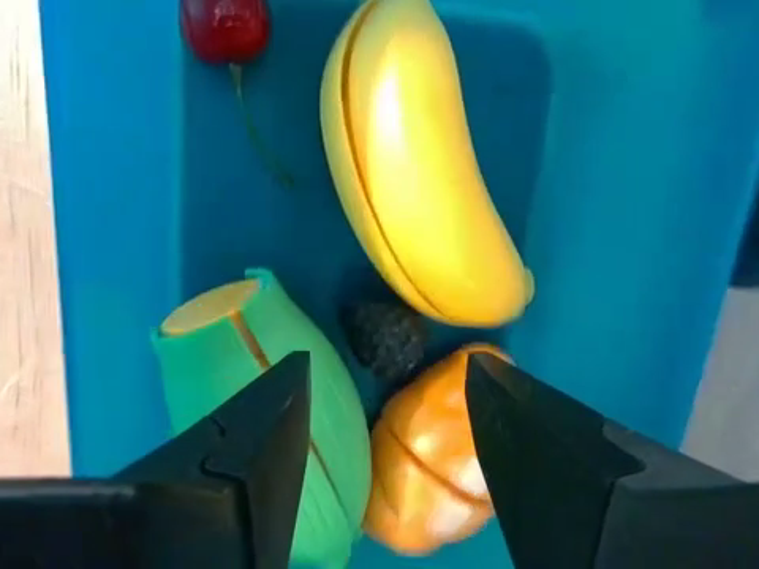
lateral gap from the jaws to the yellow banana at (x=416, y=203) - right by 5 millimeters
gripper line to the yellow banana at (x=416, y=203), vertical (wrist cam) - up by 33 millimeters
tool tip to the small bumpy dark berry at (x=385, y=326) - 47 millimeters
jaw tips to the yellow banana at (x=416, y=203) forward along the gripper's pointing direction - 26 millimeters
